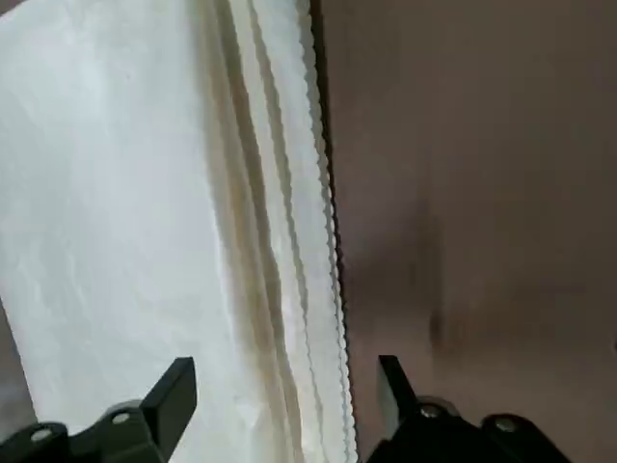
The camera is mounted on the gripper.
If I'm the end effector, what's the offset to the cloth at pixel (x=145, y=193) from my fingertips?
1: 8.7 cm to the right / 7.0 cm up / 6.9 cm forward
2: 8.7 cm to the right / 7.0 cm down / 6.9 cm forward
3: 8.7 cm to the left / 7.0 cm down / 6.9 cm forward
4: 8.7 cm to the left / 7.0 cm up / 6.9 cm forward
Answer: 4
